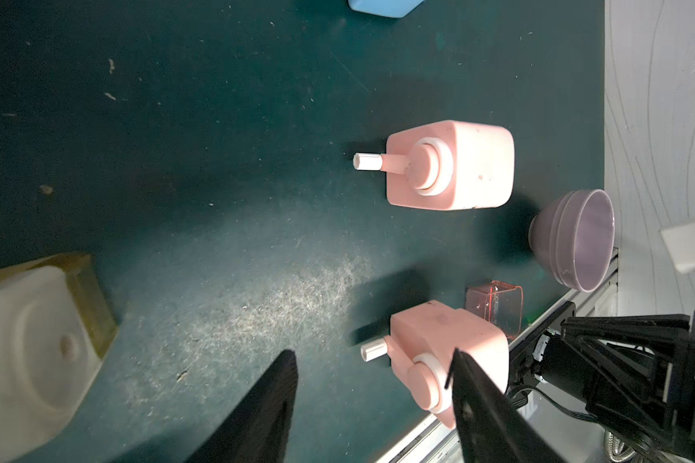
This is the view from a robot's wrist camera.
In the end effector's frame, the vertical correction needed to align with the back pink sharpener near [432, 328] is 81 millimeters down.
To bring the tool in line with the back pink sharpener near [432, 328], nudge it right.
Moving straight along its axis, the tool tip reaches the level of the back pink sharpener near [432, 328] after 90 millimeters.
